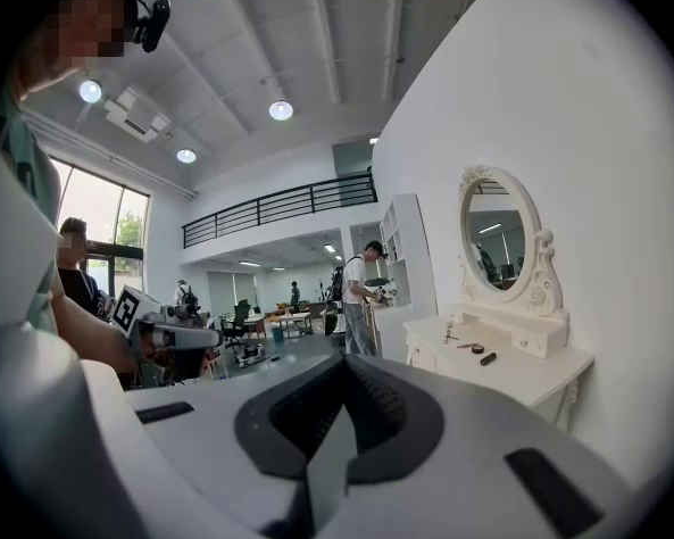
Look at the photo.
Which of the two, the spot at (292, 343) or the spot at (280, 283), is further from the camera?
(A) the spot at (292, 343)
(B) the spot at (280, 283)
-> B
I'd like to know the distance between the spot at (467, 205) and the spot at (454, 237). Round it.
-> 1 foot.
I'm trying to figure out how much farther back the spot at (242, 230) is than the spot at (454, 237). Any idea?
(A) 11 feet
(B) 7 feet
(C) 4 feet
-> A
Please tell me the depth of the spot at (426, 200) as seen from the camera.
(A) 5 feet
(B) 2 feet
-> A
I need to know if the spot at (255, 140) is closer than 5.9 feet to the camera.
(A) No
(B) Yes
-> A
